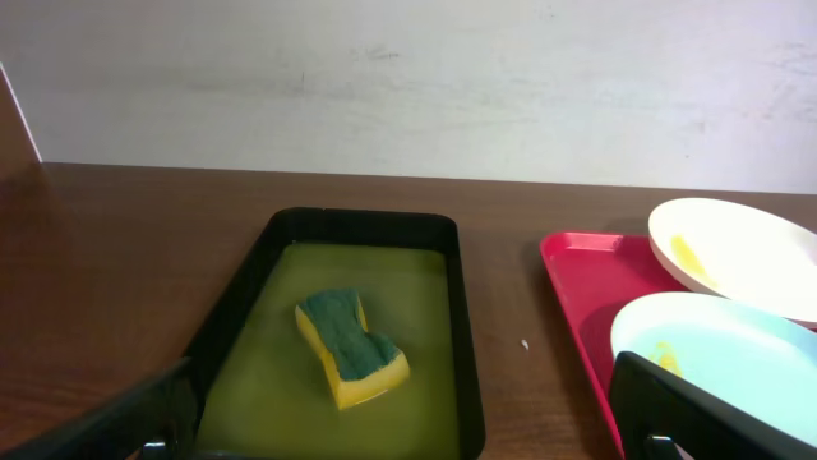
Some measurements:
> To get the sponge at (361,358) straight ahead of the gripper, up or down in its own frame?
Down.
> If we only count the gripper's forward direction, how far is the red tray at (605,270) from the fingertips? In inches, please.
11.8 inches.
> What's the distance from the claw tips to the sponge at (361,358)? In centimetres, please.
20.1 centimetres.
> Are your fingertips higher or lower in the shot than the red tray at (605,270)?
Lower.
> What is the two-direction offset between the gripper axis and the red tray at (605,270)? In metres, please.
Right by 0.204 metres / down by 0.154 metres.
